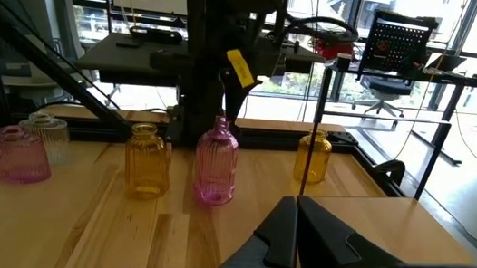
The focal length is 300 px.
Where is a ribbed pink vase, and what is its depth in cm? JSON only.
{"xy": [216, 152], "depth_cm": 42.1}
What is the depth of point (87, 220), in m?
0.40
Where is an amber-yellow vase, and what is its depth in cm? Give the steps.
Pixel: (148, 152)
Opposite edges: (148, 123), (148, 198)
Apparent size = 198 - 123 = 75 px
Actual size: about 11.6 cm
Distance = focal length * actual size / apparent size = 300 * 11.6 / 75 = 46.4 cm
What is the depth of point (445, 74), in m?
2.63
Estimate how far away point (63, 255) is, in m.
0.34
